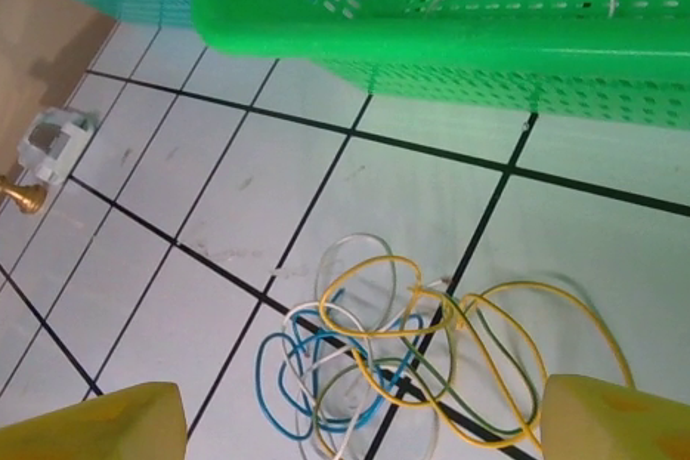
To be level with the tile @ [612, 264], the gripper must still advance 0.106 metres.
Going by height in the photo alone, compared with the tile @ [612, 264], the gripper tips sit lower.
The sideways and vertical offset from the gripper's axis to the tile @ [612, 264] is 0.092 metres to the right and 0.042 metres down.
